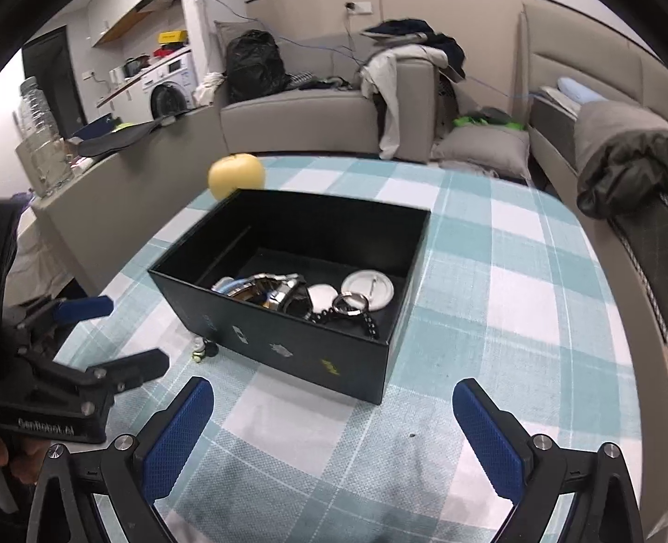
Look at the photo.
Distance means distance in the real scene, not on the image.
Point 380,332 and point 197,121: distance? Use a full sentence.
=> Point 380,332 and point 197,121 sit about 469 millimetres from each other.
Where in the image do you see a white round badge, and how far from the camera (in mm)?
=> 368,288, 230 millimetres
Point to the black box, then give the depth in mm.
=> 308,342, 140 millimetres
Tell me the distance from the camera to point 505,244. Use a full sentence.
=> As far as I can tell, point 505,244 is 269 millimetres from the camera.
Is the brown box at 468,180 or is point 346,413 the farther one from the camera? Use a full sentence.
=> I'd need a view that shows the brown box, and this one doesn't.
